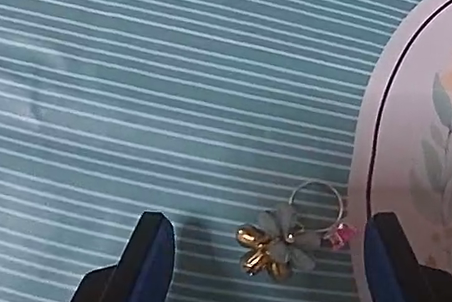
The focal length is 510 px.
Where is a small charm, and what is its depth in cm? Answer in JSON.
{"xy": [281, 247], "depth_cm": 14.6}
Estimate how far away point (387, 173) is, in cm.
16.1
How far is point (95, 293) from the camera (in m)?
0.090
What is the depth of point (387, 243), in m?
0.103
